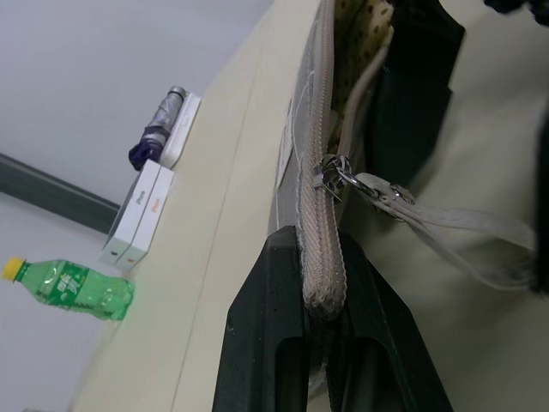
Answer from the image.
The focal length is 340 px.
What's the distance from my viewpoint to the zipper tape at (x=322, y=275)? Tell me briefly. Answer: Somewhere near 6.3 centimetres.
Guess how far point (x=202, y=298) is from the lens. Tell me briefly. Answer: Close to 27.6 centimetres.
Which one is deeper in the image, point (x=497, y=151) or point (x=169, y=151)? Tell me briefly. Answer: Point (x=169, y=151) is the farther one.
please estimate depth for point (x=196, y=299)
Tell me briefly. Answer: 28.6 centimetres.
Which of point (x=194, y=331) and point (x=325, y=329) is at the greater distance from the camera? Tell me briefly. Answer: Point (x=194, y=331) is further away.
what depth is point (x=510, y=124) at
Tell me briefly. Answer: That's 11.8 centimetres.
